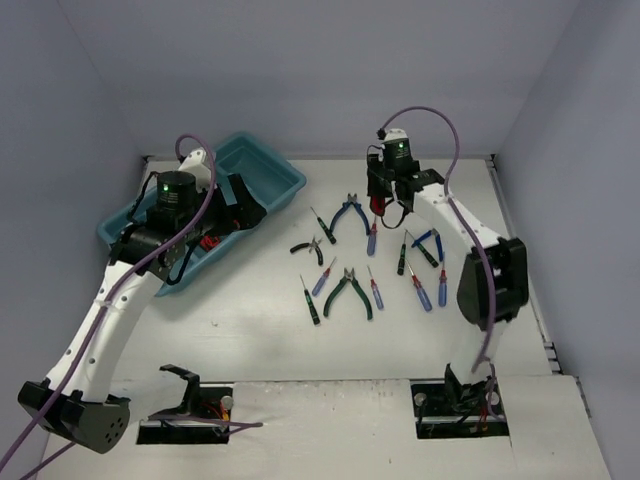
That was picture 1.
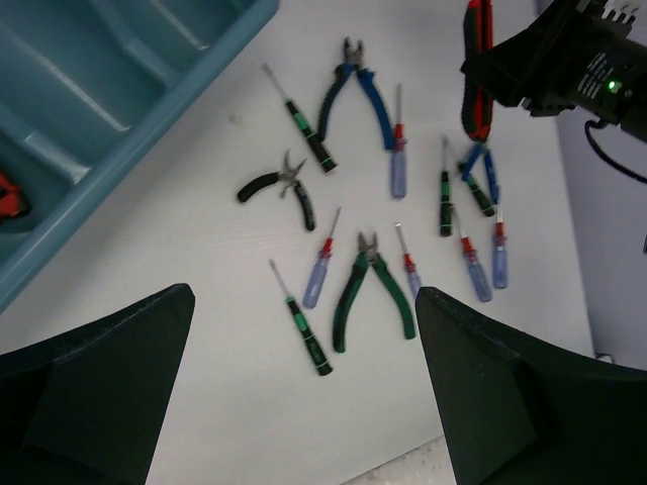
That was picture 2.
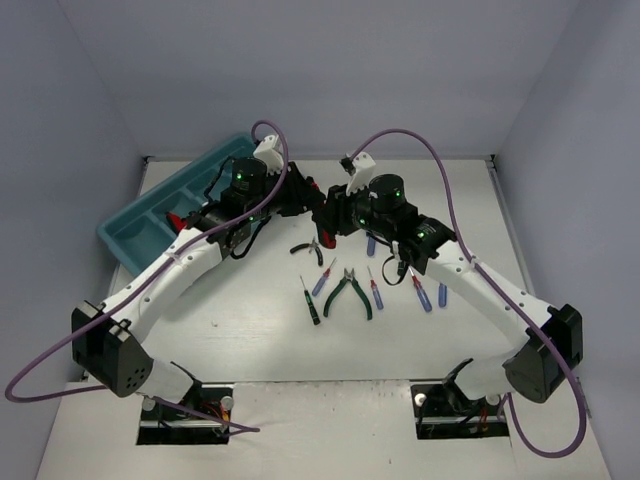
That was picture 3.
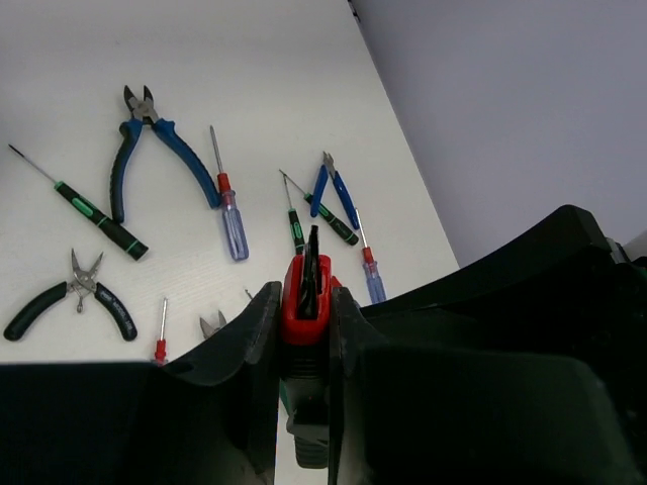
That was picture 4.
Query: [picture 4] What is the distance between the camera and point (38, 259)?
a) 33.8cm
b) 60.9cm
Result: a
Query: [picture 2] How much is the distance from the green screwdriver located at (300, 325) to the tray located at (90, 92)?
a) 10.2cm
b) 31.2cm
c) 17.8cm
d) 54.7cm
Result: b
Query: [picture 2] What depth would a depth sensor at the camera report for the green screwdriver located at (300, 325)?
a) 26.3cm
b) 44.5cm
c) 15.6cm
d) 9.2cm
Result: b
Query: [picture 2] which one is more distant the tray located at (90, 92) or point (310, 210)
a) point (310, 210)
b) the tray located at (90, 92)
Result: a
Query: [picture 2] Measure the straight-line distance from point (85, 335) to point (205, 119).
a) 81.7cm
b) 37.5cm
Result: b
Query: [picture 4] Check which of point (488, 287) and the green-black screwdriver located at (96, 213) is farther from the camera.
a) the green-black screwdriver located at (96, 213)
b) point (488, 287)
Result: a
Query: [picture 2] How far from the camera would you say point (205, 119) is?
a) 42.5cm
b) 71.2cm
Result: a
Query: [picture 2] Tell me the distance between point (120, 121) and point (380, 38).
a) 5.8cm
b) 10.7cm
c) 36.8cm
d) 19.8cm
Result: c
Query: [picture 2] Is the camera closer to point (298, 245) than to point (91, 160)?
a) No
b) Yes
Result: a
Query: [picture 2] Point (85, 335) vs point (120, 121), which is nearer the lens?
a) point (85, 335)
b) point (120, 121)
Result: a
